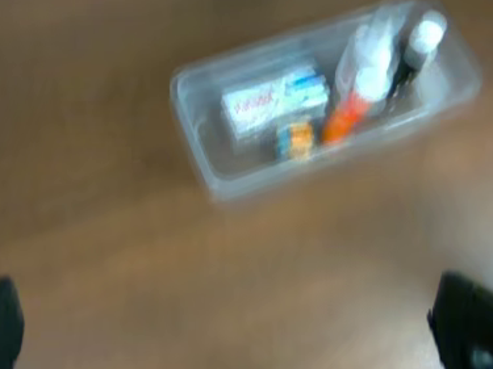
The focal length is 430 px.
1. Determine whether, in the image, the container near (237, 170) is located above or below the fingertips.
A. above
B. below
A
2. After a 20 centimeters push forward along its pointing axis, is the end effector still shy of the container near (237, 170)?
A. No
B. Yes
B
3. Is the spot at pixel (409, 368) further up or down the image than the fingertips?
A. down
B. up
A
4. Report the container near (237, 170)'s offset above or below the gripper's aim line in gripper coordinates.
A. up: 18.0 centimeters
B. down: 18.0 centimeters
B
